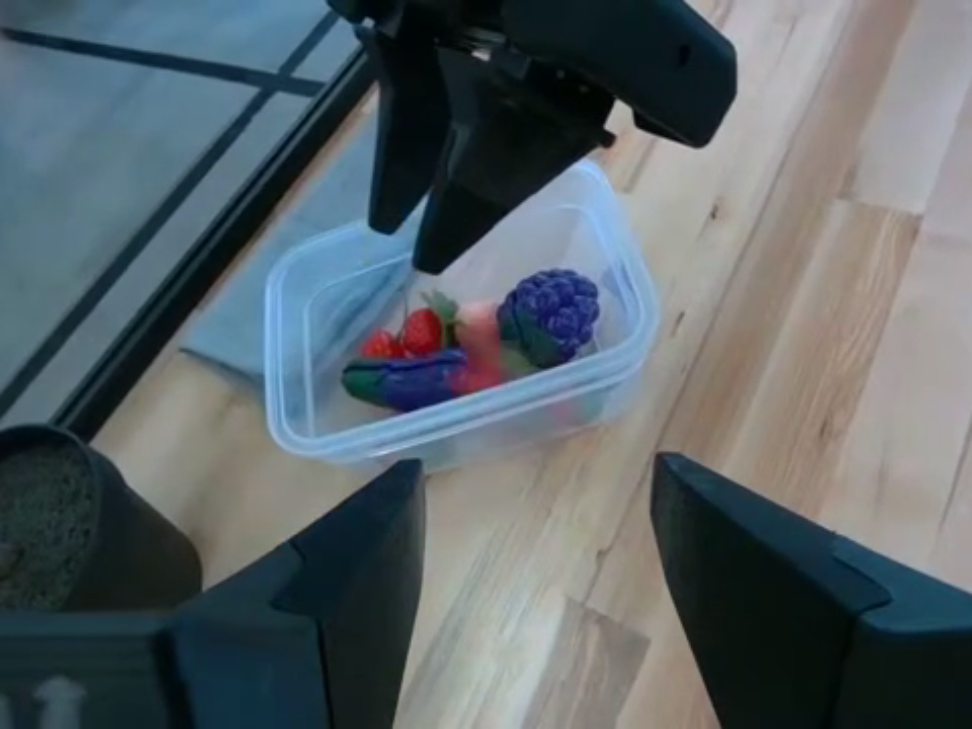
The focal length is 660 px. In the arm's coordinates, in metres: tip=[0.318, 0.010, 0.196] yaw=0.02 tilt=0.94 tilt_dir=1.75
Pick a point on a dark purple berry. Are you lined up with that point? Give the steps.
Dark purple berry: at (551, 314)
Where the gripper would land if it went straight down: (602, 675)
Gap right in the image ~ -0.006 m
Gap up in the image ~ 0.155 m
Image right, in the arm's axes = (cos(yaw), sin(yaw)) = (cos(0.02), sin(0.02)) = (1.000, 0.020)
Image up, in the arm's axes = (-sin(yaw), cos(yaw)) = (-0.020, 1.000)
Move = gap right * image right + gap up * image up = -0.006 * (1.000, 0.020) + 0.155 * (-0.020, 1.000) = (-0.009, 0.155) m
New position = tip + move = (0.318, 0.010) + (-0.009, 0.155) = (0.309, 0.165) m
Length of the move = sqrt((-0.009)**2 + 0.155**2) = 0.155 m
Lined up (within 0.02 m)? 0.155 >= 0.02, so no
